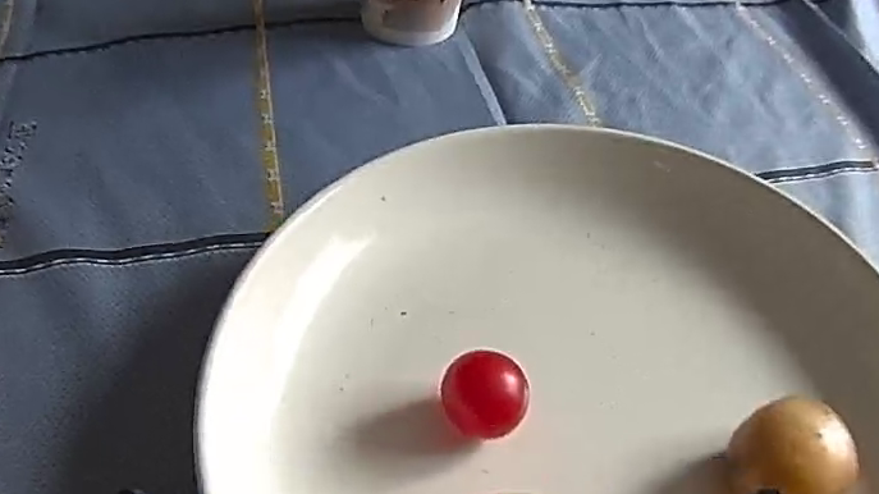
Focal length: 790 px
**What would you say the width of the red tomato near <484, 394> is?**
It measures about 2.7 cm.

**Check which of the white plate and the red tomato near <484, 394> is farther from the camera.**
the white plate

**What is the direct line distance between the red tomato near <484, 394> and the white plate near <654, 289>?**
My estimate is 10.0 cm.

